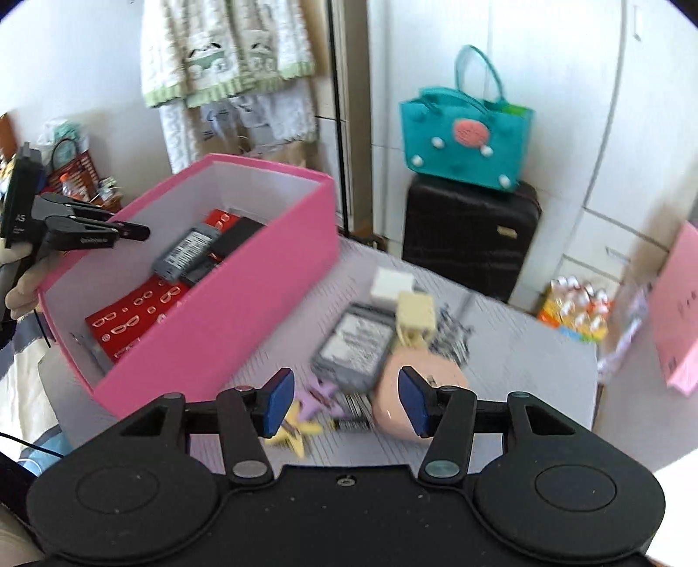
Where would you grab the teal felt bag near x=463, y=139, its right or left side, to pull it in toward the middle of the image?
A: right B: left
B
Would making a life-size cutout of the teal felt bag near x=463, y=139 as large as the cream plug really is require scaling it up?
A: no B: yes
A
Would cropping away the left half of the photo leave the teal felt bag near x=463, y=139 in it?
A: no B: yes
B
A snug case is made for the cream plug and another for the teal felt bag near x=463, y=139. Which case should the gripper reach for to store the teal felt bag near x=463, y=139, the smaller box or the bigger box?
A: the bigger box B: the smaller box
A
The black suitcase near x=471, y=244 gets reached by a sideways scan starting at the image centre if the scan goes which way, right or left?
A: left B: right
B
